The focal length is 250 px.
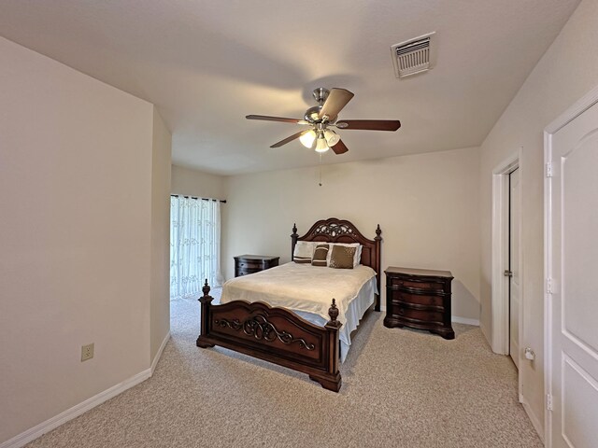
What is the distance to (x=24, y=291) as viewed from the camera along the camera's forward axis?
162 cm

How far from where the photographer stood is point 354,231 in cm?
427

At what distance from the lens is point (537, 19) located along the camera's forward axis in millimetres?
1338

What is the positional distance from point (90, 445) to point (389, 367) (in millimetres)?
2348

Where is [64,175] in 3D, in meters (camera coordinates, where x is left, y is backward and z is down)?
(1.65, -1.80, -0.35)

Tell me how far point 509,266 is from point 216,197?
16.6 ft

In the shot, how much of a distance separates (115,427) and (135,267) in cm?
113

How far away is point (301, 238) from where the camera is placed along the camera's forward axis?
4688 mm

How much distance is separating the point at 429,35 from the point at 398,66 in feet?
0.93

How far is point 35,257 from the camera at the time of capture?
167 cm

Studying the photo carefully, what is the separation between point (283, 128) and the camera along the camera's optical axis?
9.38 ft

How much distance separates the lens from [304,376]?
7.63ft

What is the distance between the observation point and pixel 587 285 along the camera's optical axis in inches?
48.0

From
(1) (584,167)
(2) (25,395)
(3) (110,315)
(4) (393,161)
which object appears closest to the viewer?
(1) (584,167)

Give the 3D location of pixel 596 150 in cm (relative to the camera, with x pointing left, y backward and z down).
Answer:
(-136, -116, -33)

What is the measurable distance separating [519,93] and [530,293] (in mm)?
1553

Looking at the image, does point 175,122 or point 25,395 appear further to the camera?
point 175,122

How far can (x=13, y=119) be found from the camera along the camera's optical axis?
158 cm

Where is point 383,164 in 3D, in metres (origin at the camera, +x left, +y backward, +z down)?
(-1.37, -4.13, -0.96)

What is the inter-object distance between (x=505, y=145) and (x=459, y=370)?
218 centimetres

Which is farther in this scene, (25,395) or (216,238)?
(216,238)

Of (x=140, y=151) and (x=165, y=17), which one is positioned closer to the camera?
(x=165, y=17)

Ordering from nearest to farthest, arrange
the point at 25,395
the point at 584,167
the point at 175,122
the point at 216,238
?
the point at 584,167 < the point at 25,395 < the point at 175,122 < the point at 216,238
